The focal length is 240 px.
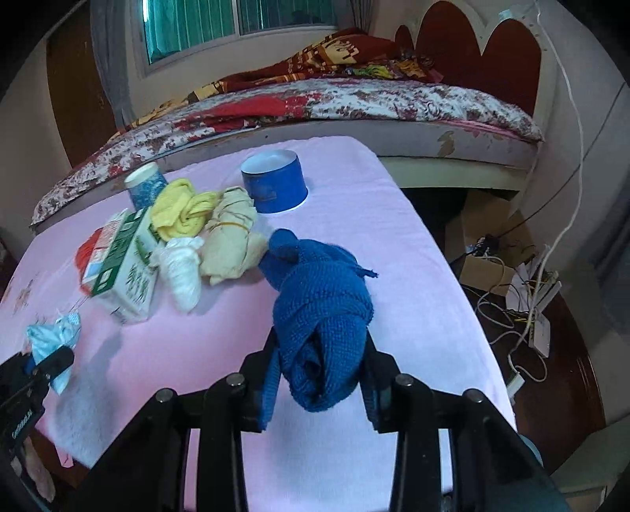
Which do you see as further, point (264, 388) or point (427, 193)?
point (427, 193)

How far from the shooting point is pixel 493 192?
2.288 ft

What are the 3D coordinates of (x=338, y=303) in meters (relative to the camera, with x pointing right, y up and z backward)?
(0.009, -0.014, -0.102)

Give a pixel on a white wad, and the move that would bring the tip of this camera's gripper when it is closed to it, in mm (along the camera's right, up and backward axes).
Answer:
(181, 272), offset (-108, 35, -40)

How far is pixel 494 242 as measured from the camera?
2.452 ft

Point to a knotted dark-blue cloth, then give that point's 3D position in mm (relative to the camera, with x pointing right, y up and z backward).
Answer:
(321, 315), at (2, -18, -98)

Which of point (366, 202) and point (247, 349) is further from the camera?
point (366, 202)

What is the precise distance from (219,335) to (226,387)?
0.113 meters

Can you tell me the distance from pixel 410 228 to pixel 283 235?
145 mm

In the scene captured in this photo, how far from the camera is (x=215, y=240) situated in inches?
7.58

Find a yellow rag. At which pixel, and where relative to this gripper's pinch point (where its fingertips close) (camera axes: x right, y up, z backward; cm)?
[181, 209], offset (-15.0, 10.4, -9.9)

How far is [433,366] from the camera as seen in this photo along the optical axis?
142 mm

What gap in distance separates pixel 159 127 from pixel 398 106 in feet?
1.870

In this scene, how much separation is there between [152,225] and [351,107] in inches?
17.54

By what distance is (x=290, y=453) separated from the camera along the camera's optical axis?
11.5 centimetres

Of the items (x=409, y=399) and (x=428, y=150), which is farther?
(x=428, y=150)

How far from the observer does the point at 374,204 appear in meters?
0.267

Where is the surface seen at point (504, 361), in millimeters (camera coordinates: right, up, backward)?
(546, -265, -510)

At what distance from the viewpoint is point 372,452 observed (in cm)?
11.1

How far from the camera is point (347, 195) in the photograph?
0.284 m
